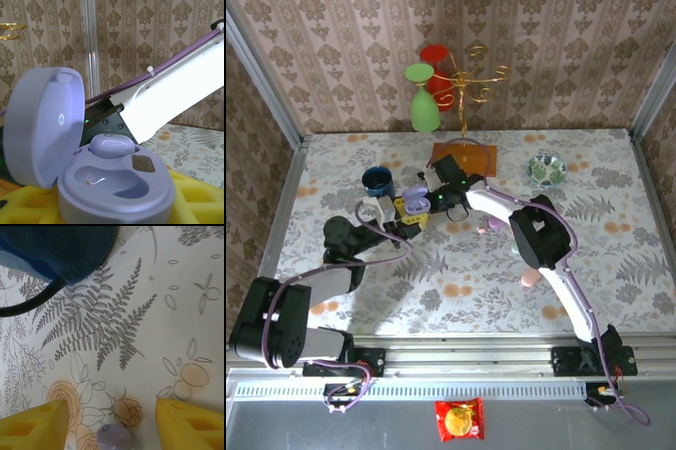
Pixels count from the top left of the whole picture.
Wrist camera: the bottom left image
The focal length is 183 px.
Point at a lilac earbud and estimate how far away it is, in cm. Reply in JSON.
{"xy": [114, 437], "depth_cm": 9.9}
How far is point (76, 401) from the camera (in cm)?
13.3
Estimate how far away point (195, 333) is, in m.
0.09
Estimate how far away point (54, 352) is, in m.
0.15
